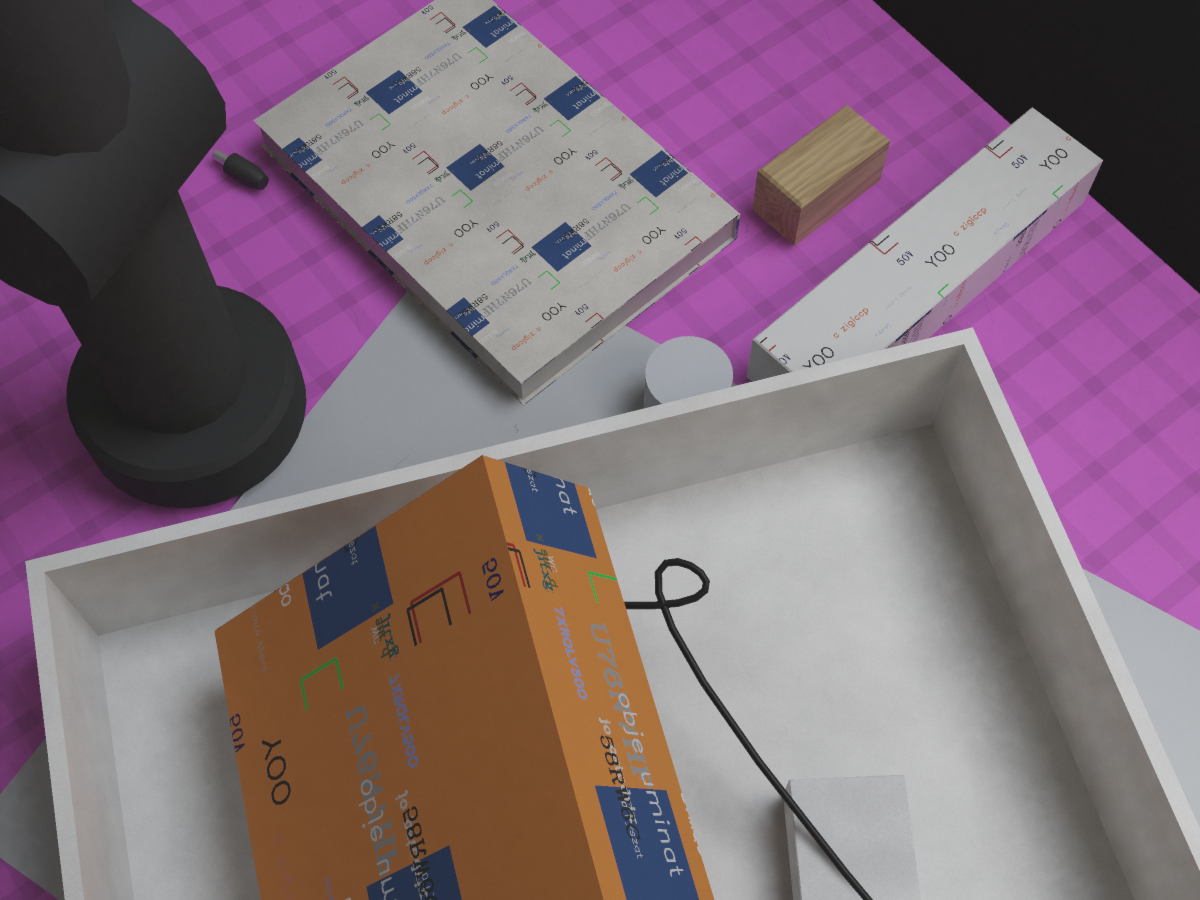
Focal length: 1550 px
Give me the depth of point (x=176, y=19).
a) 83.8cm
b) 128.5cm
a) 83.8cm
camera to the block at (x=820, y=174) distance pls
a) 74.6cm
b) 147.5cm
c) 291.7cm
a) 74.6cm
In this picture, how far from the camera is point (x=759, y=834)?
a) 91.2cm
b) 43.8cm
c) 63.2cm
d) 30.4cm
c) 63.2cm
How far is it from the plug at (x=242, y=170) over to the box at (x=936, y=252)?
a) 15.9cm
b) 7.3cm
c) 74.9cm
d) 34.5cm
d) 34.5cm
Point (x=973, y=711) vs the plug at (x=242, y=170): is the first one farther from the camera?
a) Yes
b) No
b) No
